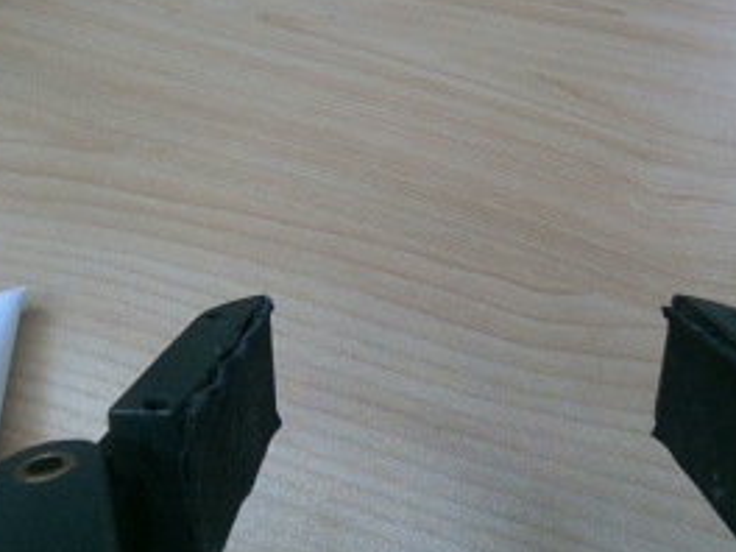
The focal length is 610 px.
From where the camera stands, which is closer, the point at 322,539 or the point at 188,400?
the point at 188,400

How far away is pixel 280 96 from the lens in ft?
0.731

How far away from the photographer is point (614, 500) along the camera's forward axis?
0.132m

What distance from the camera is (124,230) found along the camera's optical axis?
0.613ft

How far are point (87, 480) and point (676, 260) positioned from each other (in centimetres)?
16.4

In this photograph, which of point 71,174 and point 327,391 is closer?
point 327,391

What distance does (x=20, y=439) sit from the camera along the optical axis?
14.8cm

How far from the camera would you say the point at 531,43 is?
0.789ft

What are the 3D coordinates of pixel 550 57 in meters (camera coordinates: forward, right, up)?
(0.234, 0.072, 0.086)

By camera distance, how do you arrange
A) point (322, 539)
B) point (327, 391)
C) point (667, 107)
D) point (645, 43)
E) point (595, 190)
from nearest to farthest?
point (322, 539) < point (327, 391) < point (595, 190) < point (667, 107) < point (645, 43)

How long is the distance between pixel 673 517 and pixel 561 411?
0.034 metres

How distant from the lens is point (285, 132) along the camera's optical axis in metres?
0.211

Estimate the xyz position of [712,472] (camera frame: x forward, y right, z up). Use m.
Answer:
(0.082, 0.049, -0.028)

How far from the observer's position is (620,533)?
0.420ft

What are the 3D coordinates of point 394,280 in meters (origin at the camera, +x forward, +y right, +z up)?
(0.172, 0.008, -0.001)

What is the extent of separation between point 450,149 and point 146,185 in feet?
0.323

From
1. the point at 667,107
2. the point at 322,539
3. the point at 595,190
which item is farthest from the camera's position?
the point at 667,107

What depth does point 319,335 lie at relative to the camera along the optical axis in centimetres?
16.2

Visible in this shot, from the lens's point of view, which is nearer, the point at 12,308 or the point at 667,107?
the point at 12,308

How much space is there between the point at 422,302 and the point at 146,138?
0.372 feet

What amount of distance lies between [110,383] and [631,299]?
0.460ft

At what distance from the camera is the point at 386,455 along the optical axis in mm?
142

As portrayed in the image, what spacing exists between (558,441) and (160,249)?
12.3 centimetres
